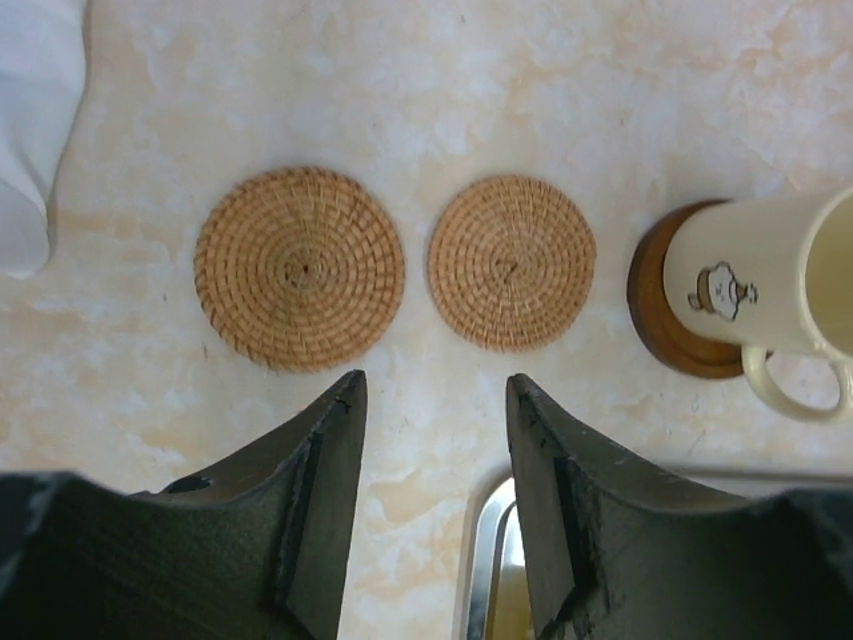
[request] Tell me how wide the woven coaster at (300, 270) is. Give it in meters.
[reply] 0.106 m
[request] Measure how far the woven coaster at (300, 270) and the white cloth at (43, 59) are from each other. Give it in meters.
[reply] 0.153 m
[request] Camera-to-woven coaster at (300, 270) range? Give it in meters.
[reply] 0.275 m
